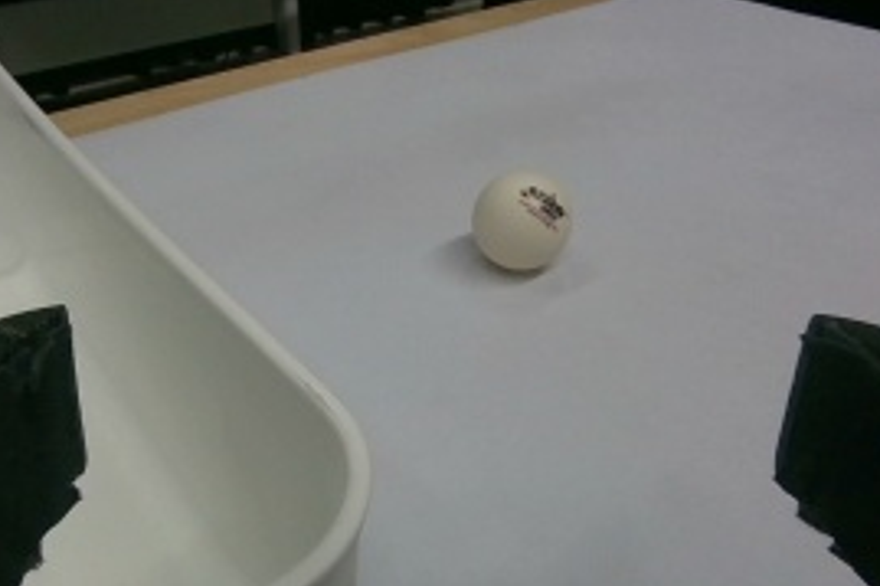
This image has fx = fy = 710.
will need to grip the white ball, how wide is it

38 mm

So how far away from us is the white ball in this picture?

271 mm

